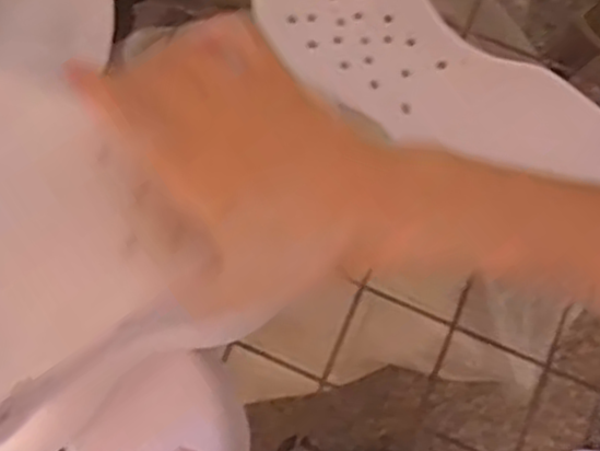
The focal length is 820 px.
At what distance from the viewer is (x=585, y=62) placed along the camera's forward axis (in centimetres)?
138.7

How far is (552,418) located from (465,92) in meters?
0.226

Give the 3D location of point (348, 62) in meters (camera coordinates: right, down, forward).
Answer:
(0.033, -0.111, 0.547)

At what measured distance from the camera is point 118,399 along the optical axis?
491 millimetres

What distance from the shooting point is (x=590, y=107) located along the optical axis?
21.25 inches

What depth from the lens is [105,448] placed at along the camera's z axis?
1.617 feet

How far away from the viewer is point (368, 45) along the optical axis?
55.3 cm

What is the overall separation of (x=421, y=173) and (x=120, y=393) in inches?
9.30

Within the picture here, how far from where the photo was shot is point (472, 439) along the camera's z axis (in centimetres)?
129.3

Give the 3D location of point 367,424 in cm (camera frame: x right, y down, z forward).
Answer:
(10.2, 29.6, 127.9)

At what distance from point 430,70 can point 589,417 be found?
0.249 m

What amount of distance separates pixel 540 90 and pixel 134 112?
1.023ft

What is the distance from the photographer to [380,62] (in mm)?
548

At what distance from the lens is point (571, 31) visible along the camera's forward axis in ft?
4.420

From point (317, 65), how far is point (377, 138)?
6.4cm

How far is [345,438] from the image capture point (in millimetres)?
1267

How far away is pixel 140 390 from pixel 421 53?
28.2 cm

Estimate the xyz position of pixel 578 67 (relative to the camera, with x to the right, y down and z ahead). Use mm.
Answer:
(481, -274, 1399)
